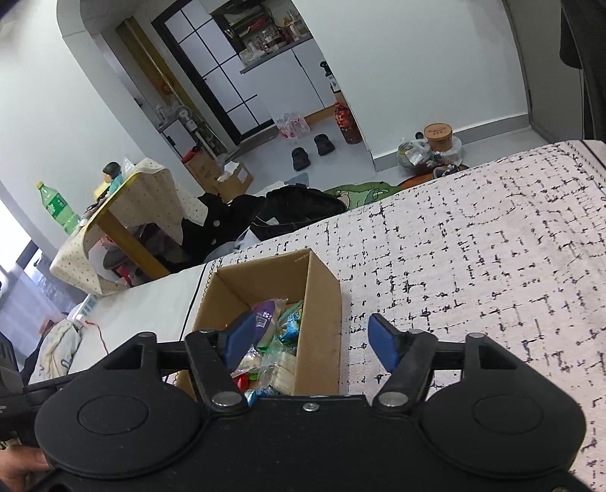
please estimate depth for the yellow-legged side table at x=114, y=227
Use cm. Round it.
Roughly 88 centimeters from the viewpoint.
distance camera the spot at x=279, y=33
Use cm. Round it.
About 198 centimeters from the camera.
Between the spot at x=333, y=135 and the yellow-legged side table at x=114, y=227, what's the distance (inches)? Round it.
Estimated: 63 inches.
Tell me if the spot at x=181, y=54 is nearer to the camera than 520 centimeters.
Yes
